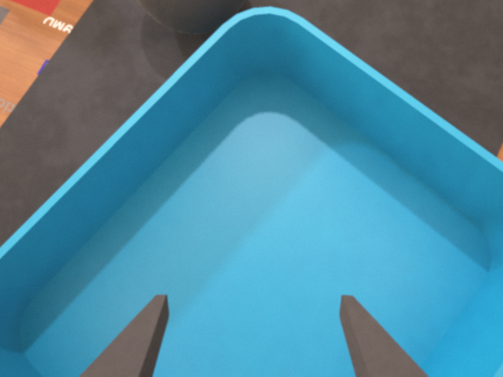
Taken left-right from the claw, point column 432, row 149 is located 0.079 meters right.
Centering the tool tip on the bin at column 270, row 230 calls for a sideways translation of 0.009 meters right.
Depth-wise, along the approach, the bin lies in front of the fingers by 0.087 meters.
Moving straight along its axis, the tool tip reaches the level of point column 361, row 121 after 0.108 meters.
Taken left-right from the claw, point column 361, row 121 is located 0.055 meters right.
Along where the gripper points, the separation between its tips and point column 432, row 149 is 0.078 meters.
